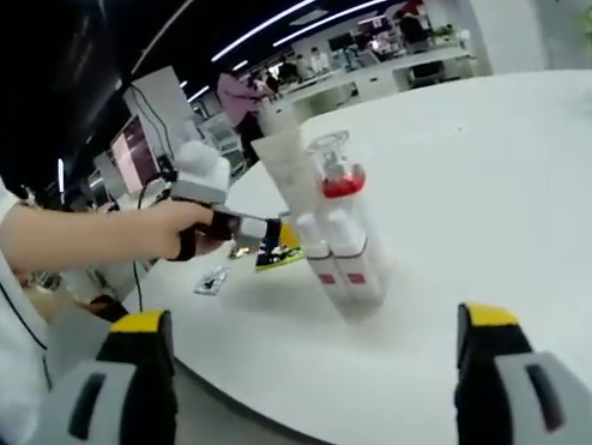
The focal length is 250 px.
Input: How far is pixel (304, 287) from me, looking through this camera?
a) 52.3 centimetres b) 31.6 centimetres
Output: b) 31.6 centimetres
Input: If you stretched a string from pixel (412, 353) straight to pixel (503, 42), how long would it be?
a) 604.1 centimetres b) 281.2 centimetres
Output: b) 281.2 centimetres
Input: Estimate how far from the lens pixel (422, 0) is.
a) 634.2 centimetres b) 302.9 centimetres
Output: b) 302.9 centimetres
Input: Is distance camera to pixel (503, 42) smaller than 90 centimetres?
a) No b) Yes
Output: a) No
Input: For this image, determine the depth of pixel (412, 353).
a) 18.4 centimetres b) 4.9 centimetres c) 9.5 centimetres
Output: a) 18.4 centimetres
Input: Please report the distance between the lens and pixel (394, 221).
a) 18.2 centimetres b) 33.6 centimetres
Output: b) 33.6 centimetres
